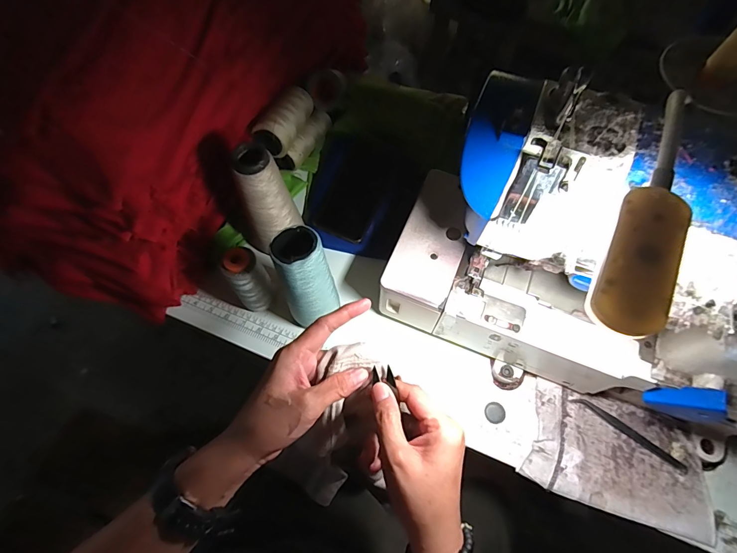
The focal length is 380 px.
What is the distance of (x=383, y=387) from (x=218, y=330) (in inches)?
11.78

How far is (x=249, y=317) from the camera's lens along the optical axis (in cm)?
52.4

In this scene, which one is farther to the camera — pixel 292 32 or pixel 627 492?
pixel 292 32

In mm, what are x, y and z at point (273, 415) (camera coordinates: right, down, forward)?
(-71, 104, 286)

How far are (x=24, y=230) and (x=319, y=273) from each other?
337 millimetres

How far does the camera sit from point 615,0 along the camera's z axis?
121.8 cm

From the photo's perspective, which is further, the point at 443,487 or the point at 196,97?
the point at 196,97

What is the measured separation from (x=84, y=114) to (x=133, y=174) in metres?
0.060

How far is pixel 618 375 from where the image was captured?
391 millimetres

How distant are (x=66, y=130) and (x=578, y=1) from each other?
4.730 feet

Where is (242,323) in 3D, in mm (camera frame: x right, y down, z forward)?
(-172, 64, 524)

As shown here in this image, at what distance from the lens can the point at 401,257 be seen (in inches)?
17.72

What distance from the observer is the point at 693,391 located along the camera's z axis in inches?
14.39

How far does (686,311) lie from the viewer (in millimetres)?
243

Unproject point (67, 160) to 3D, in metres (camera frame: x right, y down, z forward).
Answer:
(-0.271, -0.104, 0.346)

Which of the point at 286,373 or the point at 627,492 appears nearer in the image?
the point at 286,373

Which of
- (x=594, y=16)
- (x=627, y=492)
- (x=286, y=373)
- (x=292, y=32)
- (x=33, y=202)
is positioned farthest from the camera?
(x=594, y=16)

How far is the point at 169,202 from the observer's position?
420mm

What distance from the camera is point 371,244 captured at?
21.75 inches

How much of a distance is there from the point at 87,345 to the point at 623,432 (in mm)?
1558

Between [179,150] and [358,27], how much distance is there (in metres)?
0.454

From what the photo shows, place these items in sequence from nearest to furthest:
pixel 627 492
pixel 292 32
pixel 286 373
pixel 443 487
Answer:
pixel 443 487 < pixel 286 373 < pixel 627 492 < pixel 292 32

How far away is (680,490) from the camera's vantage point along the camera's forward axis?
437 mm
